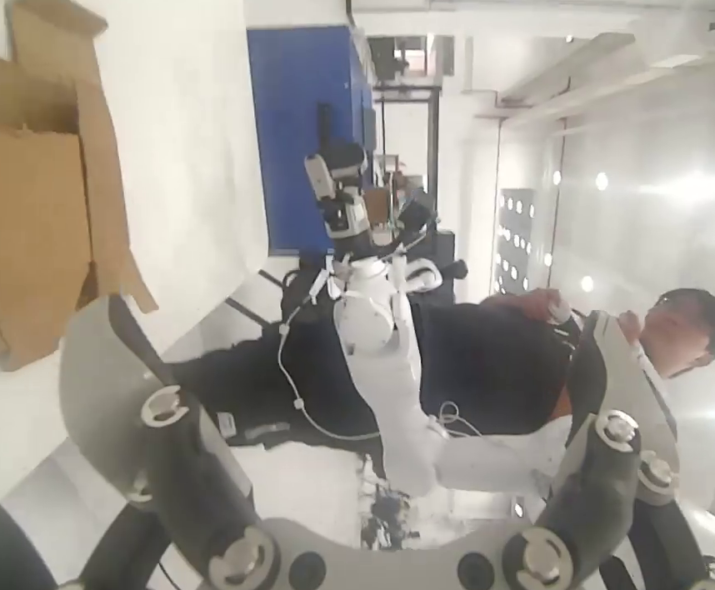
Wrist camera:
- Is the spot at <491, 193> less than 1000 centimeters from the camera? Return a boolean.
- true
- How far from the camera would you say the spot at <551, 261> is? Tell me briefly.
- Looks like 747 centimeters.
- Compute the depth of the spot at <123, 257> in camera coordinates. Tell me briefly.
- I'd say 33 centimeters.
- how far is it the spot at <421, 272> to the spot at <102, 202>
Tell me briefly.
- Straight line: 332 centimeters.
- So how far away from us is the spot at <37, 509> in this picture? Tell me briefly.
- Estimated at 63 centimeters.
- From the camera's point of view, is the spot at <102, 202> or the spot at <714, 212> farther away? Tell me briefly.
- The spot at <714, 212>, I'd say.
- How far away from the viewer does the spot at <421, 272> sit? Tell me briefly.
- Roughly 352 centimeters from the viewpoint.
